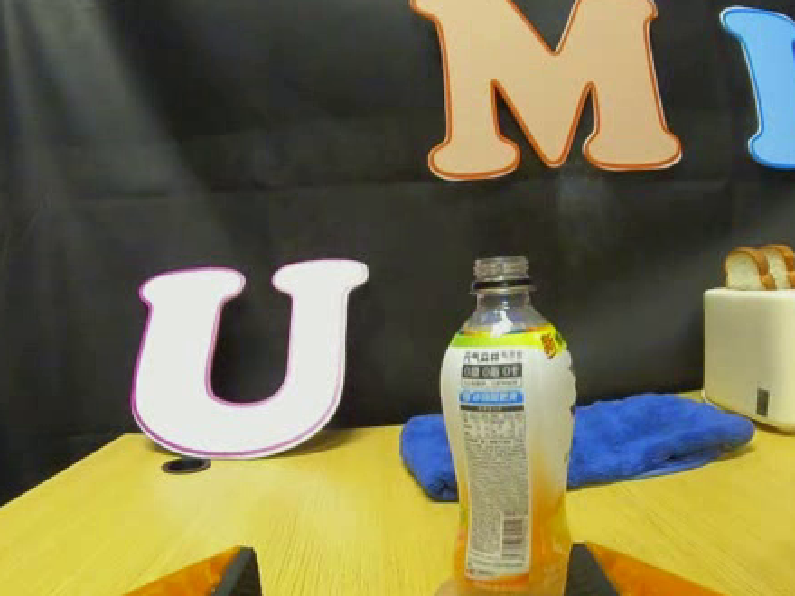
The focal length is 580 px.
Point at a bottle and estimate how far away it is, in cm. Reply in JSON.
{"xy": [506, 378], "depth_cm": 21.4}
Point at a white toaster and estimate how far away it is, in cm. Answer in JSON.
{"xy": [779, 333], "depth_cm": 45.0}
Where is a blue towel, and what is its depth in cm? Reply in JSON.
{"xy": [651, 432], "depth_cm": 45.1}
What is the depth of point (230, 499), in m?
0.442
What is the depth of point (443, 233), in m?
0.705
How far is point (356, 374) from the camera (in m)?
0.700
